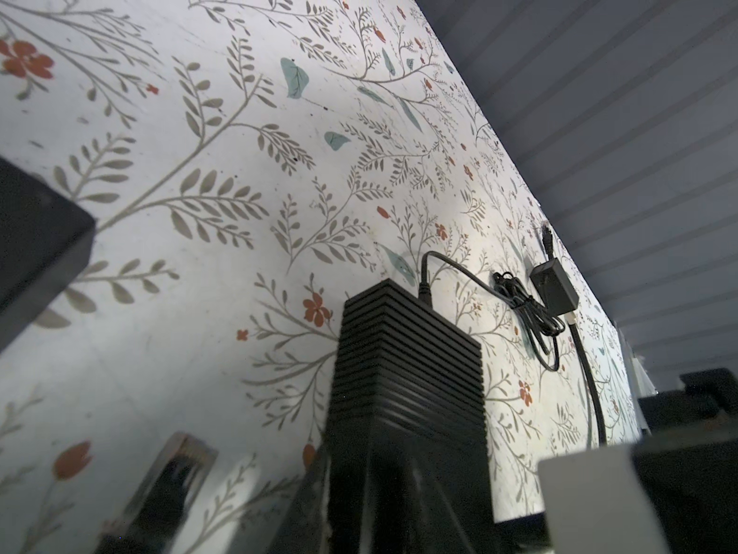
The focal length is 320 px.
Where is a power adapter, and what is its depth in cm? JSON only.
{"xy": [554, 288], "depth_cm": 32.9}
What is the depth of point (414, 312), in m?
0.121
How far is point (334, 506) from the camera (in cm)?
8.9
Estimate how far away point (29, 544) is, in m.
0.062
